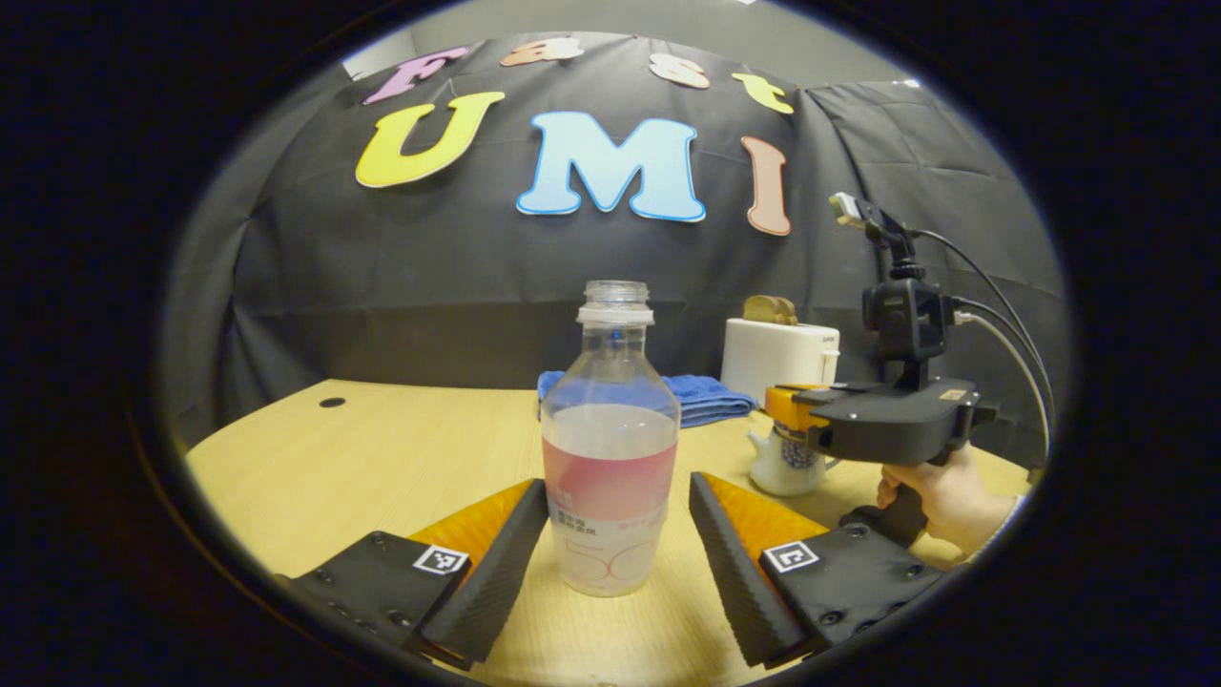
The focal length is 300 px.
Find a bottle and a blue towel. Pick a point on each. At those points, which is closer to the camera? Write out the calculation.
Bottle: at (612, 411), depth ≈ 11.2 cm
Blue towel: at (710, 404), depth ≈ 41.5 cm
Compare the depths: 11.2 < 41.5
Closer to the camera: bottle
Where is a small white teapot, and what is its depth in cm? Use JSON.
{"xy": [790, 466], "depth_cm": 22.1}
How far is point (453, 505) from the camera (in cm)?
21.2
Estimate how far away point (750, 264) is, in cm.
56.7
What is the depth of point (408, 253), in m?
0.47
